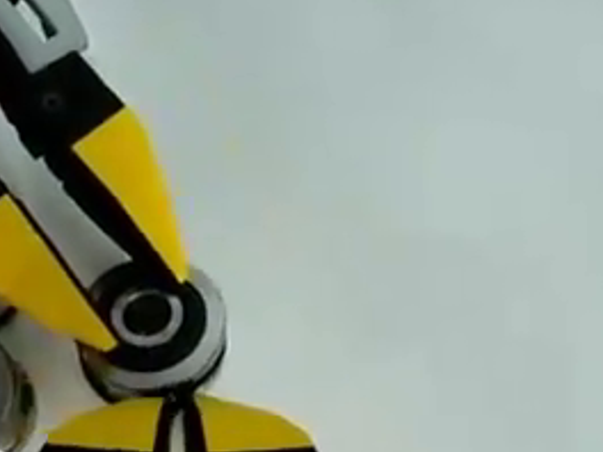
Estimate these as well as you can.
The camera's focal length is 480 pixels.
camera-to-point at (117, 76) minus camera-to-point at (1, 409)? The distance from the camera to the point at (117, 76) minus the distance to the point at (1, 409) comes out to 11.5 centimeters.
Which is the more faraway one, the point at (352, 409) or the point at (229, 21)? Of the pair the point at (352, 409) and the point at (229, 21), the one farther out is the point at (229, 21).
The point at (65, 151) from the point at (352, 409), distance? Measured point to point, the point at (65, 151) and the point at (352, 409) are 10.6 centimeters apart.
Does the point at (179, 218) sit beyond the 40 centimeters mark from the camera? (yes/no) no
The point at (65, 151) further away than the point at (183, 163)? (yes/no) no
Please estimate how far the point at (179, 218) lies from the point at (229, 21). The real-world distance between the point at (179, 218) and the point at (229, 21) is approximately 14.4 centimeters.
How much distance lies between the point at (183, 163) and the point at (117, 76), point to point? The estimated distance from the point at (117, 76) to the point at (183, 163) is 7.3 centimeters.
